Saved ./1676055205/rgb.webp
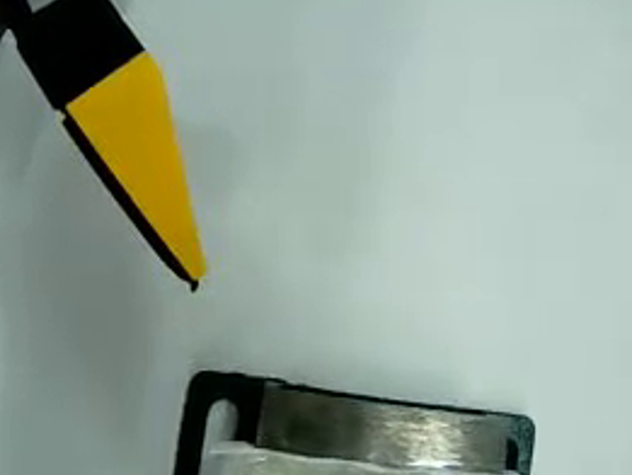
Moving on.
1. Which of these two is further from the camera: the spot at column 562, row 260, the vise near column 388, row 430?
The farther one is the spot at column 562, row 260.
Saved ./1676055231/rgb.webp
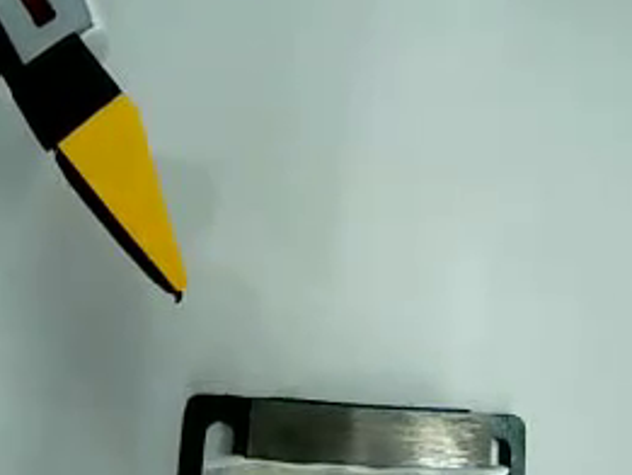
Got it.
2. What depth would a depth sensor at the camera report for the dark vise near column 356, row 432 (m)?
0.153 metres.
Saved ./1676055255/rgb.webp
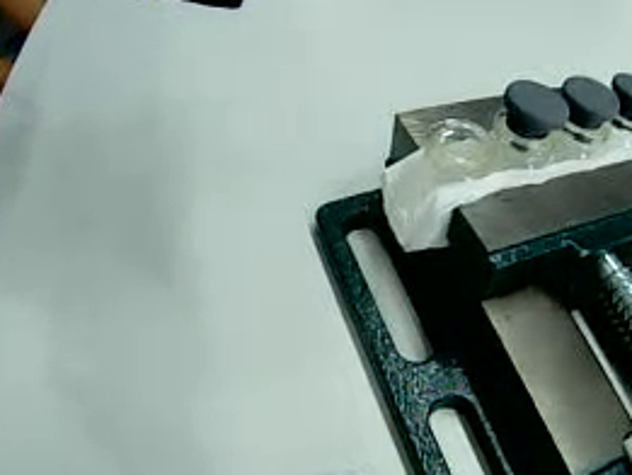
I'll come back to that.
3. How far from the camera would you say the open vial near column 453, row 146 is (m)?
The open vial near column 453, row 146 sits about 0.141 metres away.
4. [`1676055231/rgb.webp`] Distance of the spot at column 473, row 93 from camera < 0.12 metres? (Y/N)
N
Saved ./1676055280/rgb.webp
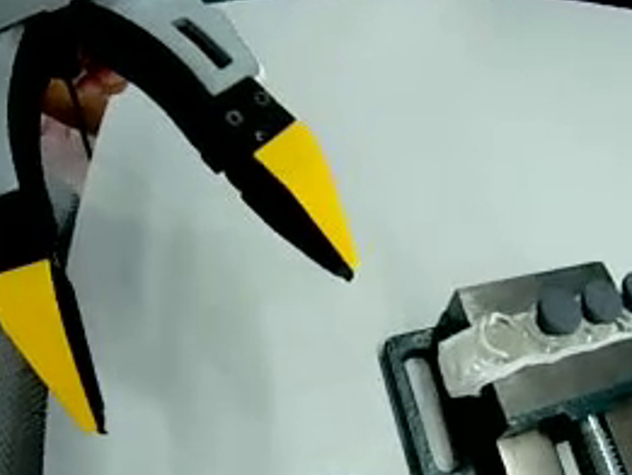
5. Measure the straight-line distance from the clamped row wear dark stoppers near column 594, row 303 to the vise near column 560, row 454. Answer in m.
Somewhere around 0.066 metres.
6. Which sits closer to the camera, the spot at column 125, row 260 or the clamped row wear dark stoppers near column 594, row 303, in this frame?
The clamped row wear dark stoppers near column 594, row 303 is nearer the lens.
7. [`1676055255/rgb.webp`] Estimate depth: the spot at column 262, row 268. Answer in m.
0.179 metres from the camera.
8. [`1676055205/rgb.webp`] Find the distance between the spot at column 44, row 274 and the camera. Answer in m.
The camera is 0.198 metres from the spot at column 44, row 274.
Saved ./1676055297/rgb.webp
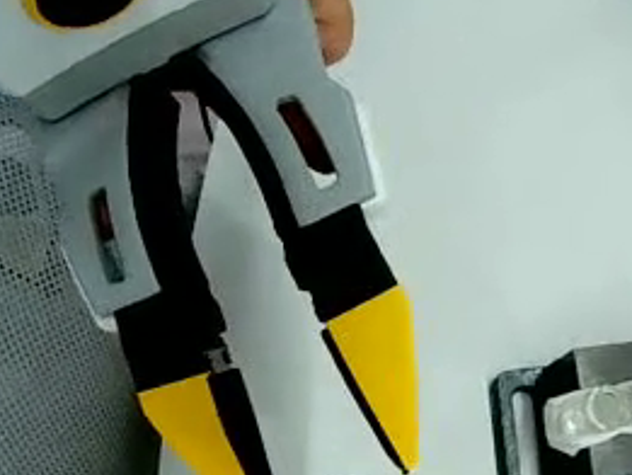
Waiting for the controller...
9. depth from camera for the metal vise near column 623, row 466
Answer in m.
Roughly 0.170 metres from the viewpoint.
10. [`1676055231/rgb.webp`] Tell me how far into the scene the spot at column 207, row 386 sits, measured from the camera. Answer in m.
Looks like 0.199 metres.
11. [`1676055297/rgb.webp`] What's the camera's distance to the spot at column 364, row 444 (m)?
Close to 0.233 metres.
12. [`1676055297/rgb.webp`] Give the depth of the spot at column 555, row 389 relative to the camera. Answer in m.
About 0.210 metres.
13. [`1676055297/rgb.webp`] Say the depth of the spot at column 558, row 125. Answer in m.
About 0.320 metres.
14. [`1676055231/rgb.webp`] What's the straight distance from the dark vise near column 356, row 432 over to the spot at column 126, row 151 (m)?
Straight line: 0.107 metres.
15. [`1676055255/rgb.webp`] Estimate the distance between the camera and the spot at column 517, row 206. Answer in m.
About 0.131 metres from the camera.
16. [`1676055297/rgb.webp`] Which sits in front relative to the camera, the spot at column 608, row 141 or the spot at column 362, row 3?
The spot at column 608, row 141 is closer.
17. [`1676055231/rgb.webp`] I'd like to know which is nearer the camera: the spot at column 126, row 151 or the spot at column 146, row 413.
The closer one is the spot at column 126, row 151.
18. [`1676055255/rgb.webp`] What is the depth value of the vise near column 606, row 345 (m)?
About 0.130 metres from the camera.
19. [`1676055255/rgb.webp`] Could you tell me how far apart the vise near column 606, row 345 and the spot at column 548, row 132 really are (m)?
Looks like 0.064 metres.
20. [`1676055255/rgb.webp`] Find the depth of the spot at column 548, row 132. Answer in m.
The camera is 0.124 metres from the spot at column 548, row 132.
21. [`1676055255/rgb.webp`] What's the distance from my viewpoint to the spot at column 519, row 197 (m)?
Looks like 0.132 metres.
